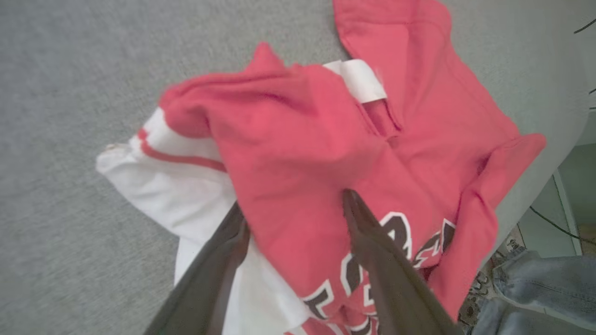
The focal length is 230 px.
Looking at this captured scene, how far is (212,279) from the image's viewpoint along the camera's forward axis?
65 millimetres

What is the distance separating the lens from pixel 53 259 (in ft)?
0.311

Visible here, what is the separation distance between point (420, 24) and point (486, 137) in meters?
0.117

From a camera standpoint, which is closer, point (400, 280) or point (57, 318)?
point (400, 280)

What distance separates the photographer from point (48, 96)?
96 millimetres

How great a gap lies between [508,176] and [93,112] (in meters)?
0.314

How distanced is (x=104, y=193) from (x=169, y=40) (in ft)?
0.271

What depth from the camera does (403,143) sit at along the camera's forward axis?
0.549 ft

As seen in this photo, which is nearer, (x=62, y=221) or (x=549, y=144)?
(x=62, y=221)

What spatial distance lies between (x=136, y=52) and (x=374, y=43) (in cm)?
14.9

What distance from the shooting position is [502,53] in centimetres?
23.5

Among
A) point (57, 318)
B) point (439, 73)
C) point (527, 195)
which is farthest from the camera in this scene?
point (527, 195)

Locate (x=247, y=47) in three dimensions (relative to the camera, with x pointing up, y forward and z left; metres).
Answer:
(0.074, 0.129, 0.029)

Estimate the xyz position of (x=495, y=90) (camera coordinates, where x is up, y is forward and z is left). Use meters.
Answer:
(0.090, 0.226, -0.204)

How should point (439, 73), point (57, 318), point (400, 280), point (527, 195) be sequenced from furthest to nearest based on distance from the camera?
point (527, 195), point (439, 73), point (57, 318), point (400, 280)

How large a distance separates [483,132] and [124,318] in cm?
29.0

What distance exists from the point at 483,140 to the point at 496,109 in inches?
1.83

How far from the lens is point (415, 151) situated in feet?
0.554

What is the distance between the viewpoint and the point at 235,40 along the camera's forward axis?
127 millimetres

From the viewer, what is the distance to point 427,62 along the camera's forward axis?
170 mm

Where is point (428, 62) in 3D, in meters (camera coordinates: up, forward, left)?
(0.088, 0.171, -0.099)

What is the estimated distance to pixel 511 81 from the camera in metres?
0.242
